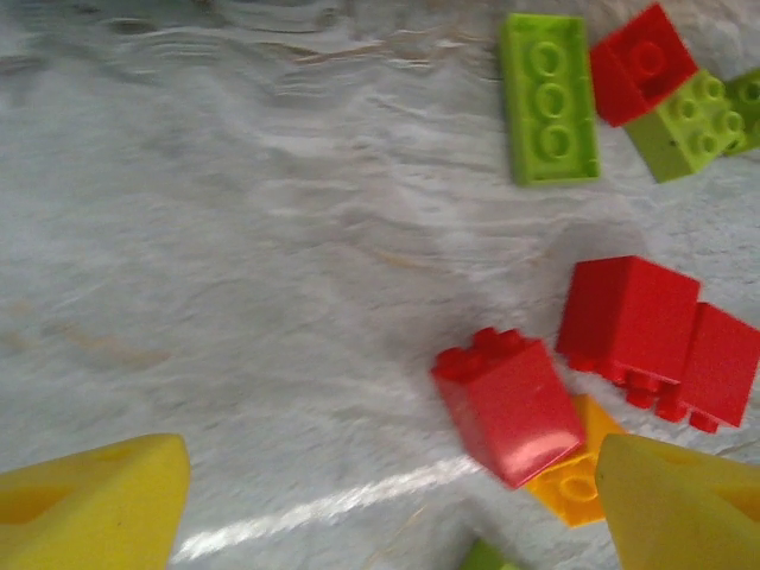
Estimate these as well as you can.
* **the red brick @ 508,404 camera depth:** 0.146 meters
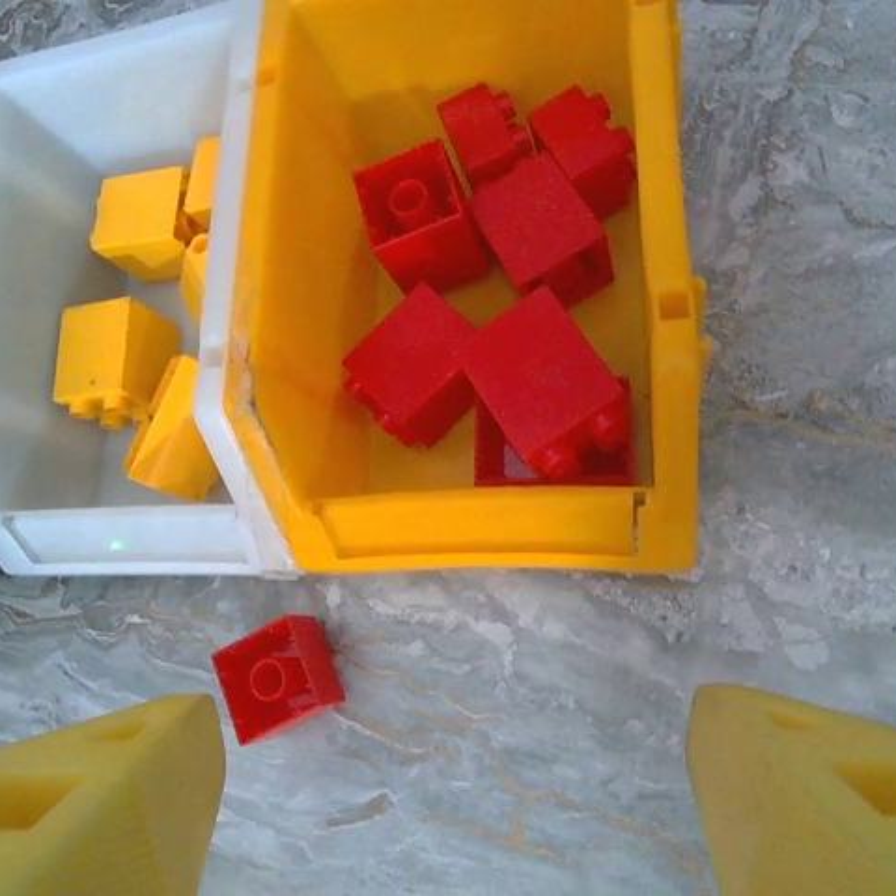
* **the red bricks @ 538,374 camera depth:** 0.194 meters
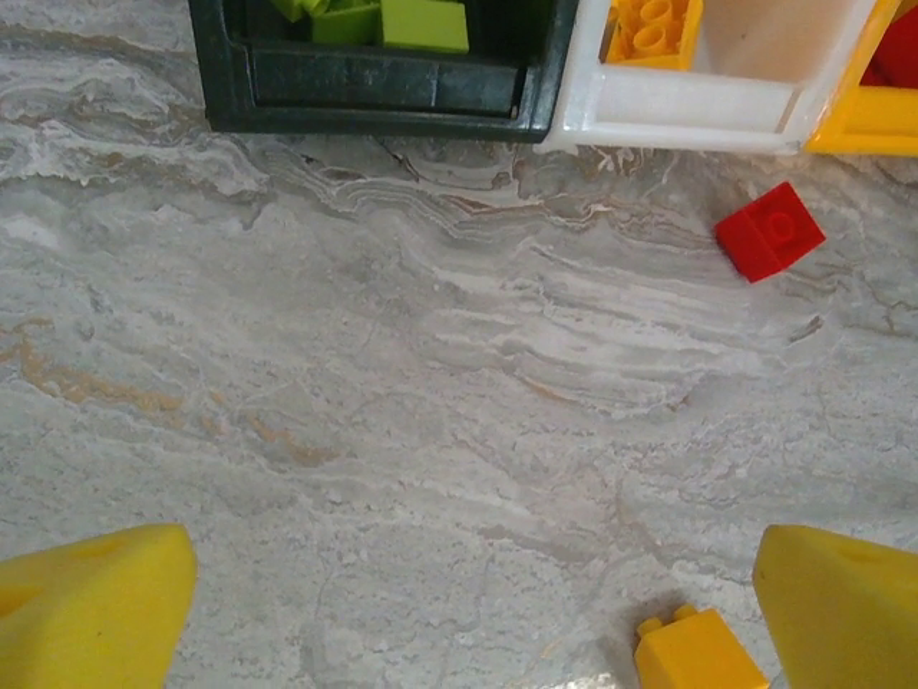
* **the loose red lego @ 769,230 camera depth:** 0.243 meters
